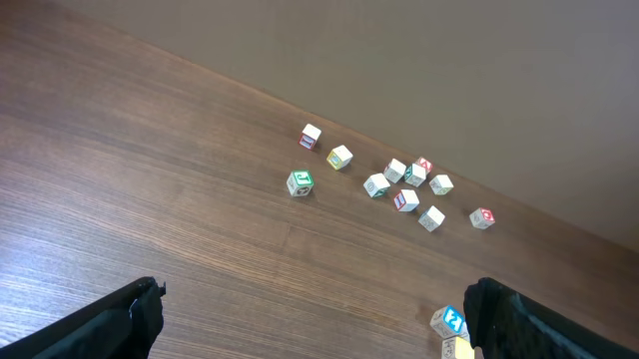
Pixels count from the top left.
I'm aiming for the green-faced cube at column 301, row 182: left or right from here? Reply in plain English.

left

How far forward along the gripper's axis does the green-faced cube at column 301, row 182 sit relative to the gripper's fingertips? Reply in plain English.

Approx. 15.0 inches.

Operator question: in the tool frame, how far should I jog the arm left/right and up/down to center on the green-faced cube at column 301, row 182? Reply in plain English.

The gripper should go 1.2 inches to the left and 6.1 inches down.

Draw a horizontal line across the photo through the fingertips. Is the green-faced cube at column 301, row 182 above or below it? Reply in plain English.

In the photo, the green-faced cube at column 301, row 182 is above the fingertips.

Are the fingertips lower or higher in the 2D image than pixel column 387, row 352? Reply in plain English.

The fingertips are higher in the 2D image.

